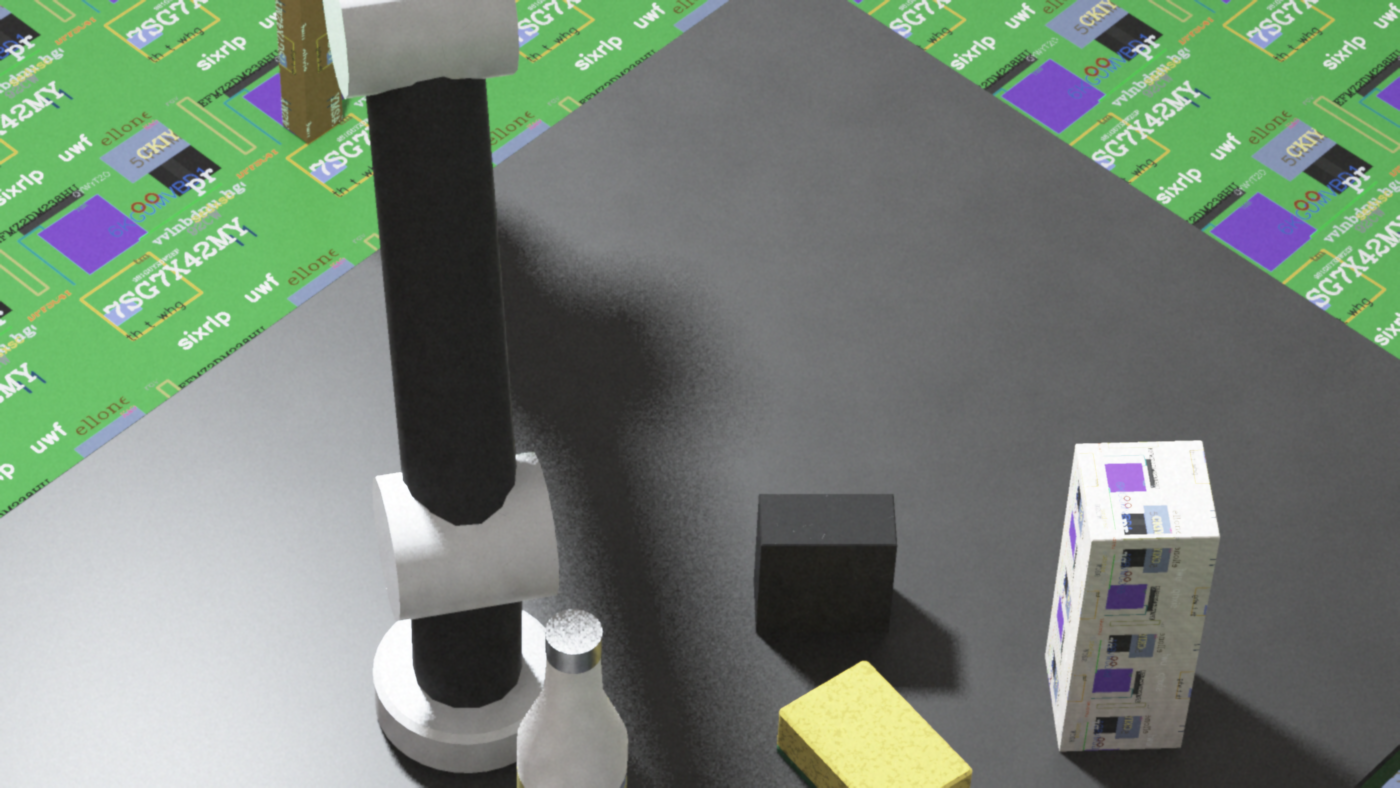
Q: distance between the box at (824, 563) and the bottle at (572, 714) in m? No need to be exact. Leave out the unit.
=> 0.3
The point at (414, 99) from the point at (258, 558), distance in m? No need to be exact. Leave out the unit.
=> 0.4
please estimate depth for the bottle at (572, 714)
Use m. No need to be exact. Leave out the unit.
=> 2.3
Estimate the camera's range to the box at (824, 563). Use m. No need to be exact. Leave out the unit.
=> 2.5
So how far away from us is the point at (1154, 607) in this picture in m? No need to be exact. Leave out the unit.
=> 2.4
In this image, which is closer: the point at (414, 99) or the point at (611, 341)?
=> point at (414, 99)
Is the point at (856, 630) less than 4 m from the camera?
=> yes
